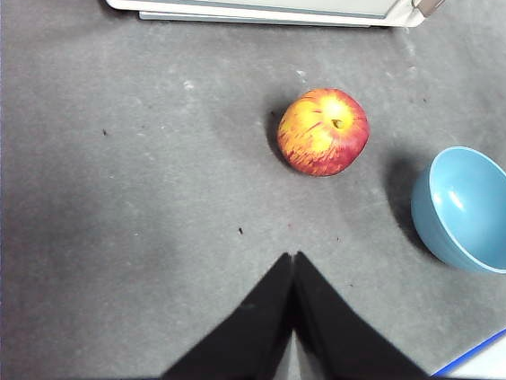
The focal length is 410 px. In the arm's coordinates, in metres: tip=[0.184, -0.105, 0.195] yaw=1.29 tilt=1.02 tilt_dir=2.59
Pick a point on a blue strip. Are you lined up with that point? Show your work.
Blue strip: pixel (497, 335)
Going straight down, the gripper lands at: (182, 360)
Offset right in the picture ~ 0.293 m
Offset up in the picture ~ 0.041 m
Picture right, in the arm's axes = (cos(yaw), sin(yaw)) = (cos(1.29), sin(1.29)) = (0.277, 0.961)
Picture up, in the arm's axes = (-sin(yaw), cos(yaw)) = (-0.961, 0.277)
Move = offset right * picture right + offset up * picture up = 0.293 * (0.277, 0.961) + 0.041 * (-0.961, 0.277) = (0.042, 0.293) m
Goal = tip + move = (0.184, -0.105) + (0.042, 0.293) = (0.226, 0.188) m
Length of the move = sqrt(0.042**2 + 0.293**2) = 0.296 m
Lined up (within 0.02 m)? 0.296 >= 0.02, so no
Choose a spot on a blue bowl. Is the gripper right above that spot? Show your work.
Blue bowl: pixel (471, 218)
Going straight down, the gripper lands at: (182, 360)
Offset right in the picture ~ 0.274 m
Offset up in the picture ~ 0.150 m
Picture right, in the arm's axes = (cos(yaw), sin(yaw)) = (cos(1.29), sin(1.29)) = (0.277, 0.961)
Picture up, in the arm's axes = (-sin(yaw), cos(yaw)) = (-0.961, 0.277)
Move = offset right * picture right + offset up * picture up = 0.274 * (0.277, 0.961) + 0.150 * (-0.961, 0.277) = (-0.068, 0.305) m
Goal = tip + move = (0.184, -0.105) + (-0.068, 0.305) = (0.116, 0.200) m
Length of the move = sqrt((-0.068)**2 + 0.305**2) = 0.312 m
Lined up (within 0.02 m)? 0.312 >= 0.02, so no
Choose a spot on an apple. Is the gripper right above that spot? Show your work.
Apple: pixel (324, 128)
Going straight down, the gripper lands at: (182, 360)
Offset right in the picture ~ 0.075 m
Offset up in the picture ~ 0.163 m
Picture right, in the arm's axes = (cos(yaw), sin(yaw)) = (cos(1.29), sin(1.29)) = (0.277, 0.961)
Picture up, in the arm's axes = (-sin(yaw), cos(yaw)) = (-0.961, 0.277)
Move = offset right * picture right + offset up * picture up = 0.075 * (0.277, 0.961) + 0.163 * (-0.961, 0.277) = (-0.136, 0.117) m
Goal = tip + move = (0.184, -0.105) + (-0.136, 0.117) = (0.048, 0.012) m
Length of the move = sqrt((-0.136)**2 + 0.117**2) = 0.179 m
Lined up (within 0.02 m)? 0.179 >= 0.02, so no
